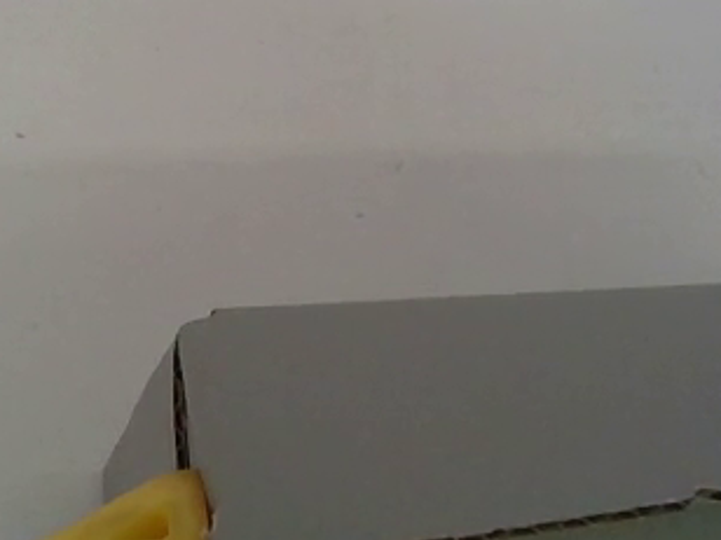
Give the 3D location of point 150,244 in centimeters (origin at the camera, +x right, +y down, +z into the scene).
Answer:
(-4.9, -0.6, 21.0)

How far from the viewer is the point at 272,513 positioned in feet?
0.28

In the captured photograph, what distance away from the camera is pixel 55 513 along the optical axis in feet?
0.60

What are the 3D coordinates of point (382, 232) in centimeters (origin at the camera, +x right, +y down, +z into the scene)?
(0.5, -0.9, 23.0)

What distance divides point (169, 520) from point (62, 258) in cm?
13.2

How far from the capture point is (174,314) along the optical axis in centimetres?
20.6

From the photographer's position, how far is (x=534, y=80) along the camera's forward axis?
0.26m

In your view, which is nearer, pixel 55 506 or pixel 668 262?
pixel 55 506

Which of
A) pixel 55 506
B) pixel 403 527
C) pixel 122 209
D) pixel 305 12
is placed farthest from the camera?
pixel 305 12

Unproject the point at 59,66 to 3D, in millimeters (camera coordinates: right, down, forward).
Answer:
(-75, -51, 220)

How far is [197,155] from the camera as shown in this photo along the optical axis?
0.22m

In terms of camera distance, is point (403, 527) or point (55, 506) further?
point (55, 506)

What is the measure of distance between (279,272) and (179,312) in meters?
0.03

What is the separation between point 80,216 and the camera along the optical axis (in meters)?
0.21

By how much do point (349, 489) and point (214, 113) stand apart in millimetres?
156

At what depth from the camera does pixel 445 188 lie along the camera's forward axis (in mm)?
240

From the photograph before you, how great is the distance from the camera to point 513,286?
0.23m

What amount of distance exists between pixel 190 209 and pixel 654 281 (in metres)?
0.12

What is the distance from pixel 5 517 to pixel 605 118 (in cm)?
18.6

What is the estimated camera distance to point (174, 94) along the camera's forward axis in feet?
0.74

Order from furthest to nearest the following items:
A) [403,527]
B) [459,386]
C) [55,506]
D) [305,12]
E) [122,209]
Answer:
1. [305,12]
2. [122,209]
3. [55,506]
4. [459,386]
5. [403,527]

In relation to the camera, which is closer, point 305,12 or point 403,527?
point 403,527
